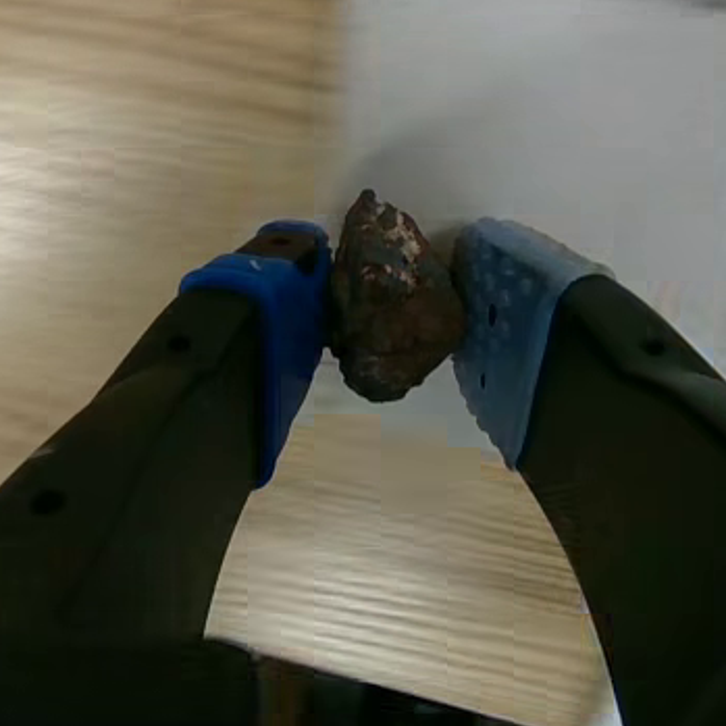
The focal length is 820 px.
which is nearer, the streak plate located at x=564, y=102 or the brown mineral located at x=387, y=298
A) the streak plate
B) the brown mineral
A
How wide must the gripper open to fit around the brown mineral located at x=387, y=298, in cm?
2.0 centimetres.
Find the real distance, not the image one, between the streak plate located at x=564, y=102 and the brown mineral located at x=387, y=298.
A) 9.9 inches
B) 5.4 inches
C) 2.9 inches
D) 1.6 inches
D
